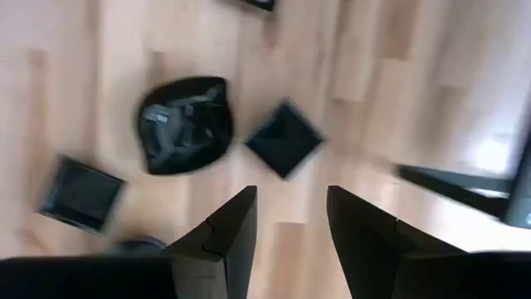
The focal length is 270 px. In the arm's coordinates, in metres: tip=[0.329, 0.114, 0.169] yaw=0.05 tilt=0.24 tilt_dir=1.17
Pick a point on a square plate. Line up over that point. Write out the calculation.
Square plate: at (284, 140)
Spot straight below the gripper: (263, 144)
Error right in the image ≈ 0.023 m
Error up in the image ≈ 0.004 m
Image right, in the arm's axes = (cos(yaw), sin(yaw)) = (cos(0.05), sin(0.05)) = (0.999, 0.050)
Image up, in the arm's axes = (-sin(yaw), cos(yaw)) = (-0.050, 0.999)
Move = error right × image right + error up × image up = 0.023 × (0.999, 0.050) + 0.004 × (-0.050, 0.999) = (0.023, 0.005) m
New position = tip + move = (0.329, 0.114) + (0.023, 0.005) = (0.352, 0.119) m
Length of the move = √(0.023² + 0.005²) = 0.024 m
Lined up already (within 0.02 m)? 0.024 ≥ 0.02, so no
